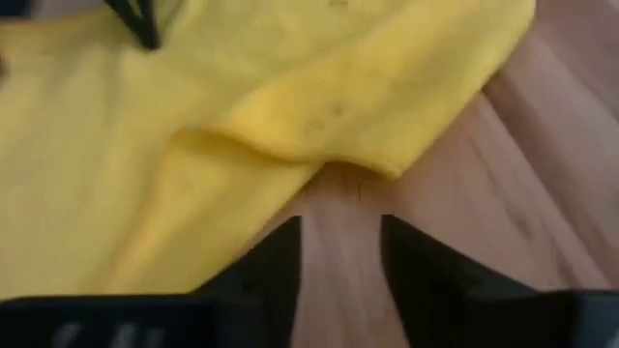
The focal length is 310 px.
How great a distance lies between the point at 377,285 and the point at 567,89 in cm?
13.1

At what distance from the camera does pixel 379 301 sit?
11.9 centimetres

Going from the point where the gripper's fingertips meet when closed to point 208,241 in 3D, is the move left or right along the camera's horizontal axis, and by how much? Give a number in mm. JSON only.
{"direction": "left", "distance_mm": 57}

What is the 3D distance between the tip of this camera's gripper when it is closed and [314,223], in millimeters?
30

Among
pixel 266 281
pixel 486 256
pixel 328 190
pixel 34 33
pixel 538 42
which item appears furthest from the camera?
pixel 34 33

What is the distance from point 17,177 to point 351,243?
189 mm

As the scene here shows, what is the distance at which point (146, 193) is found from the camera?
0.500 feet

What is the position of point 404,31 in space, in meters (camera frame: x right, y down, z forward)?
(0.047, -0.075, 0.163)

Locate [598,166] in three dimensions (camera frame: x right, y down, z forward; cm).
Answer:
(11.8, -0.4, 12.9)

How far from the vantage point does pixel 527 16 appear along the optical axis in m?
0.16

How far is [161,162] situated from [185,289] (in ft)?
0.21

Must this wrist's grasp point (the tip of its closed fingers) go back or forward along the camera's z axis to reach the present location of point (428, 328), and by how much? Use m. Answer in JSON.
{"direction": "back", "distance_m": 0.038}

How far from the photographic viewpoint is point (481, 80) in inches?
5.76

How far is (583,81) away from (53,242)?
26.7cm

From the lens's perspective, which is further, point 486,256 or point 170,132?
point 170,132

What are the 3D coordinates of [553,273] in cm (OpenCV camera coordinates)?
(8.7, 3.6, 11.4)

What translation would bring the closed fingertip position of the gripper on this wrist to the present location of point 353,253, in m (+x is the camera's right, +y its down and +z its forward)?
(0.005, 0.014, 0.019)

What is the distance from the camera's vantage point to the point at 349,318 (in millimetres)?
118

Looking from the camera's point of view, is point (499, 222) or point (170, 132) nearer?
point (499, 222)

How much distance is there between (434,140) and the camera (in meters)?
0.15

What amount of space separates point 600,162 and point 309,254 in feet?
0.42

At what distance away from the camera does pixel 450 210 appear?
131mm

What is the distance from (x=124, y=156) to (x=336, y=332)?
0.458 ft

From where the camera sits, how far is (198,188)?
14.8 cm

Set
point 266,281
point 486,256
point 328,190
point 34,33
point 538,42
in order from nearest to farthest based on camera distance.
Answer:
point 266,281 → point 486,256 → point 328,190 → point 538,42 → point 34,33

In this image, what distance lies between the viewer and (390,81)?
0.508 ft
